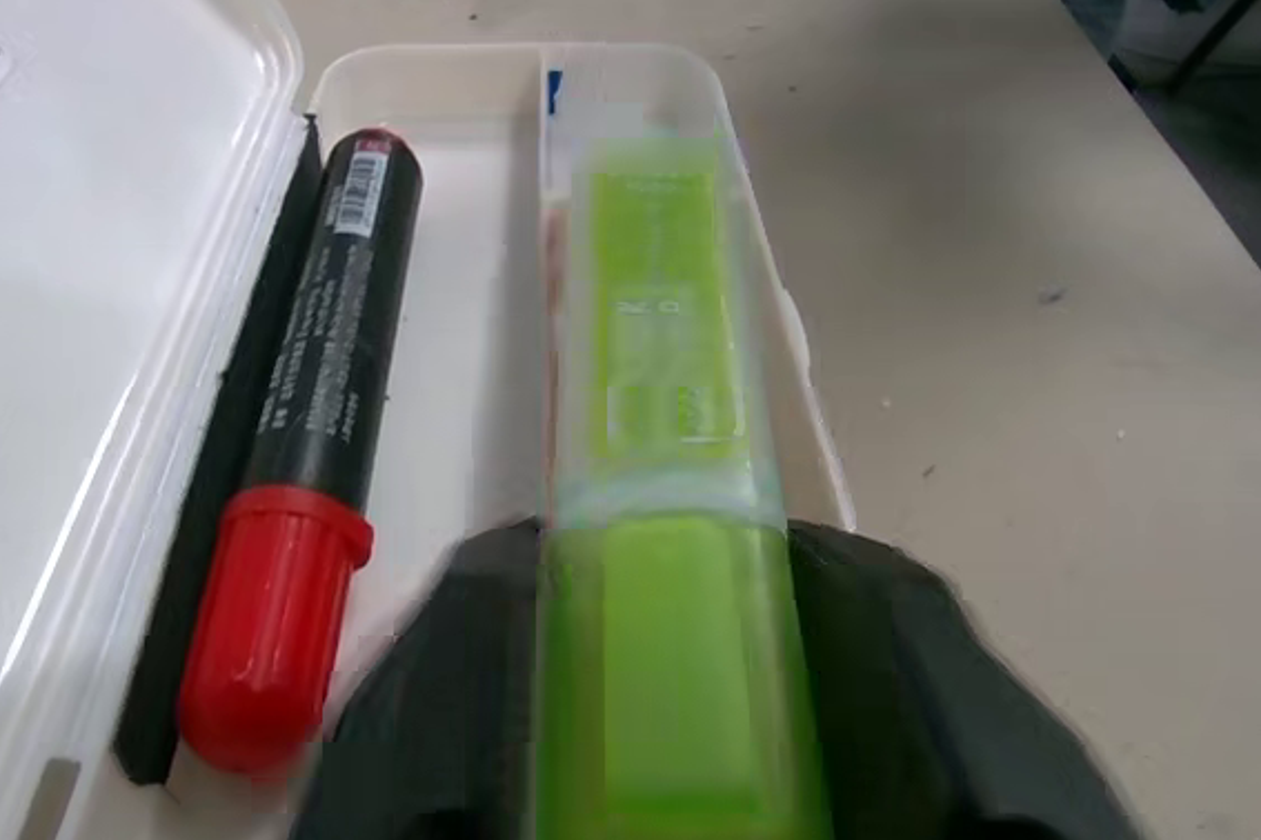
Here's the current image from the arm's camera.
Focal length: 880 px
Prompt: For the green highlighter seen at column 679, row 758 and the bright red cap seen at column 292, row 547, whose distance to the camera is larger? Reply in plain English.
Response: The bright red cap is the farther one.

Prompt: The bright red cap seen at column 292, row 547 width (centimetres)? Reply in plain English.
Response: Probably around 1.6 cm.

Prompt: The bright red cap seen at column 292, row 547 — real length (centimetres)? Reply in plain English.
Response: I make the bright red cap seen at column 292, row 547 about 3.3 cm.

